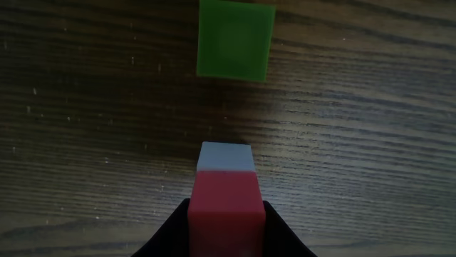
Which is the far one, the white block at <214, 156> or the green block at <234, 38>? the white block
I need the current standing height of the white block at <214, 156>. 2.5 centimeters
